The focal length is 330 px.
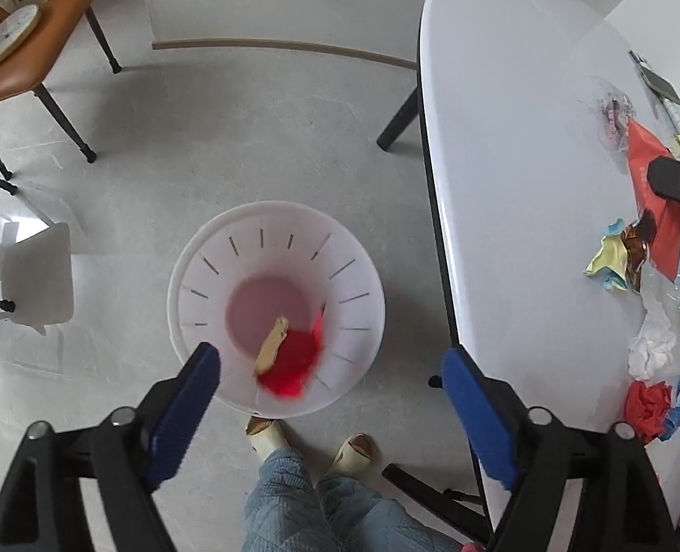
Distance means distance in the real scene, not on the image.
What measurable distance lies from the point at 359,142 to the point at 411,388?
810 millimetres

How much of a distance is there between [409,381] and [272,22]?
1.32 metres

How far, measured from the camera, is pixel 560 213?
206mm

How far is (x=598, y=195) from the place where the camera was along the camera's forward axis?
0.748 feet

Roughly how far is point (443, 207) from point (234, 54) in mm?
1245

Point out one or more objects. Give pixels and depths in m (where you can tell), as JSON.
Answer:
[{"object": "white plastic bin", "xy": [208, 282], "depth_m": 0.448}, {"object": "table", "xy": [507, 131], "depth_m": 0.208}, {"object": "packet", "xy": [670, 232]}]

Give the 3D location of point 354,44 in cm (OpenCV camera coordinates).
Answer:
(6.4, -90.7, 107.0)

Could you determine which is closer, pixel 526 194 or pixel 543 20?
pixel 526 194

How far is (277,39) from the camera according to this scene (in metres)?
1.03

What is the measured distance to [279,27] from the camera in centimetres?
96.0

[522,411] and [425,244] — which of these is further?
[425,244]

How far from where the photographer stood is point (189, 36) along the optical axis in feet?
3.09

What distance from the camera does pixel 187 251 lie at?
356mm

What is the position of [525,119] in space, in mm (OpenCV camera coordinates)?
(153, -126, 218)

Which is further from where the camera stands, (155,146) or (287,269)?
(155,146)

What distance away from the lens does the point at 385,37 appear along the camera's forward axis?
1.02 m

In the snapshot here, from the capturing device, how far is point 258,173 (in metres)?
0.95

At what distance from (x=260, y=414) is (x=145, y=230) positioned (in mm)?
762
